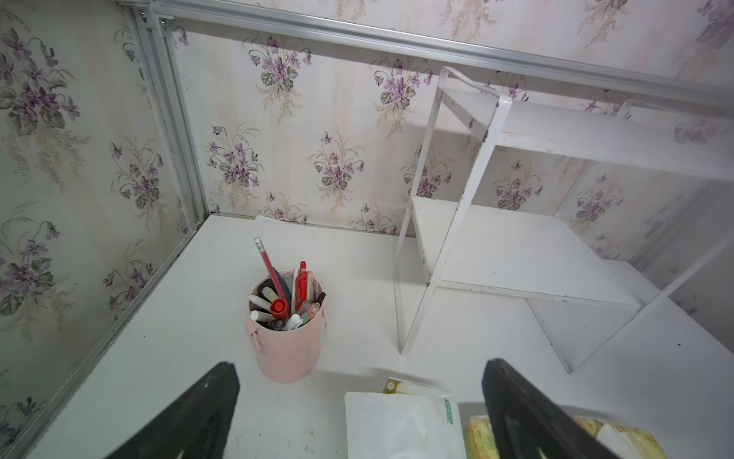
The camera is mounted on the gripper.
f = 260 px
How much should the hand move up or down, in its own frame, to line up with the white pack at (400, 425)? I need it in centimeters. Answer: For the arm to point straight at the white pack at (400, 425), its up/down shift in the gripper's own frame is 23 cm down.
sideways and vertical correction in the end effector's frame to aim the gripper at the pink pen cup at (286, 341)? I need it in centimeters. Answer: The gripper should go 9 cm left and 16 cm down.
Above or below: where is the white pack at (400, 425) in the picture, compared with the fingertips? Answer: The white pack at (400, 425) appears below the fingertips in the picture.
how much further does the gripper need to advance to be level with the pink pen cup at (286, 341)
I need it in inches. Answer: Still 6 in.
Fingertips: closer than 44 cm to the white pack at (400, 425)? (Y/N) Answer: Y.
